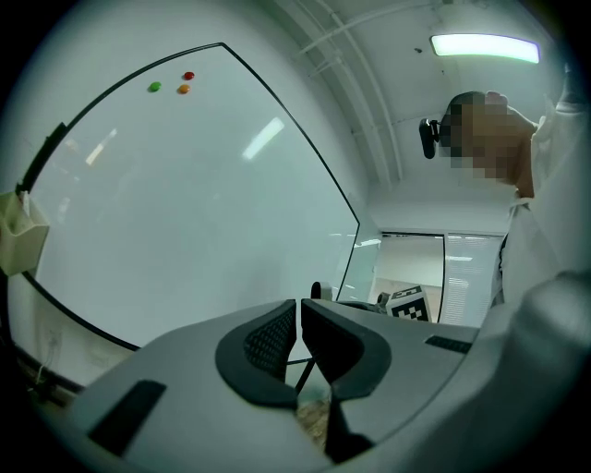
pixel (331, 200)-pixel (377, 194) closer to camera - Pixel (331, 200).
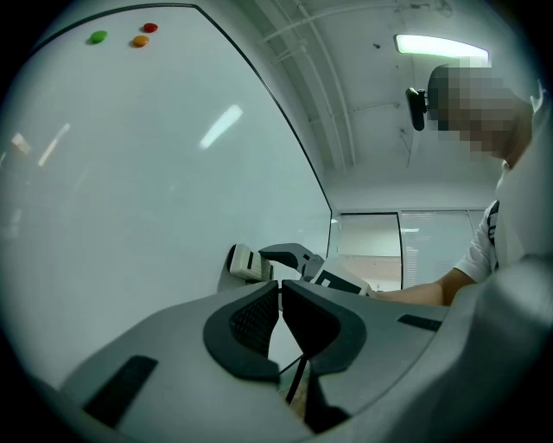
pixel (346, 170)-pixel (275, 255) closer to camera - Pixel (275, 255).
